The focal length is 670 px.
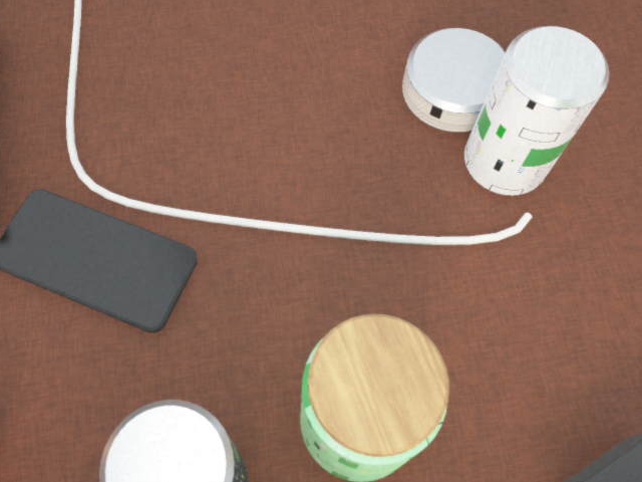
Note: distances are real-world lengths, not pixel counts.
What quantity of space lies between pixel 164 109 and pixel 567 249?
1.114ft

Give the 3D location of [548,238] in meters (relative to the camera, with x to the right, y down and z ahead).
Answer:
(0.172, -0.002, 0.517)

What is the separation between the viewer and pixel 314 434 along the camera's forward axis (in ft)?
1.188

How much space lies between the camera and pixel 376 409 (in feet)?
1.103

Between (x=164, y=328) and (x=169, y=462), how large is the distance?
16.4 centimetres

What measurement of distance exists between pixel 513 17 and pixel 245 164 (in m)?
0.280

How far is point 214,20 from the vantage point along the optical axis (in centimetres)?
59.5

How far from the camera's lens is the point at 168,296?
477mm

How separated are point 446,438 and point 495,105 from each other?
0.226 metres

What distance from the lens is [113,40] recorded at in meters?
0.582

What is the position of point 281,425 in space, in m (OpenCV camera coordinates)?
(-0.027, 0.124, 0.452)

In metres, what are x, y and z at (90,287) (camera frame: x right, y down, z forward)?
(-0.167, 0.034, 0.478)

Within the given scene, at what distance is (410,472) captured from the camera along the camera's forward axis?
0.443 m

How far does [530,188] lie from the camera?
0.522 metres

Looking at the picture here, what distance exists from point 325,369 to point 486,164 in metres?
0.237

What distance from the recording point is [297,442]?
448 mm

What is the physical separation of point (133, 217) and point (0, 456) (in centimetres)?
19.0

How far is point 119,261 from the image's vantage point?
0.487 meters
